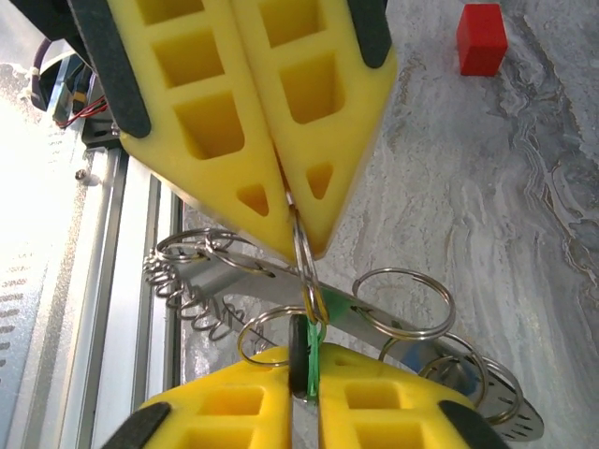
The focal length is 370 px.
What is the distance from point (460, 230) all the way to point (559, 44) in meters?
0.229

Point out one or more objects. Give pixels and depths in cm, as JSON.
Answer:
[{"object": "green key", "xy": [314, 360], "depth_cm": 7.9}]

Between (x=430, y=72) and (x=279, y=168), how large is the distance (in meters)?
0.313

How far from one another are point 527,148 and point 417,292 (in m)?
0.150

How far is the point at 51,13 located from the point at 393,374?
0.122 m

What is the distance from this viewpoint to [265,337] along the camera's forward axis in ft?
0.719

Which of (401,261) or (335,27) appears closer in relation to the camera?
(335,27)

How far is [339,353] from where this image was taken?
85 mm

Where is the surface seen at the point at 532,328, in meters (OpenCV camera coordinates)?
(0.136, 0.061, 0.212)

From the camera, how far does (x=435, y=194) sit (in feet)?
0.862

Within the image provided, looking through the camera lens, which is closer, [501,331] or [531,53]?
[501,331]

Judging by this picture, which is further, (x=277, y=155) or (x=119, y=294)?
(x=119, y=294)

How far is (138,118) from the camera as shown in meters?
0.063

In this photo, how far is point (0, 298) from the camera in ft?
0.817

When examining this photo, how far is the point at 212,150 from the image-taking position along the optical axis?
0.073m

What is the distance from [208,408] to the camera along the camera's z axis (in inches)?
2.72

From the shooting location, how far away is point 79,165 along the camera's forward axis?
304 mm

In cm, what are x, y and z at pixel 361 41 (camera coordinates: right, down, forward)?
(1.1, -3.2, 6.4)
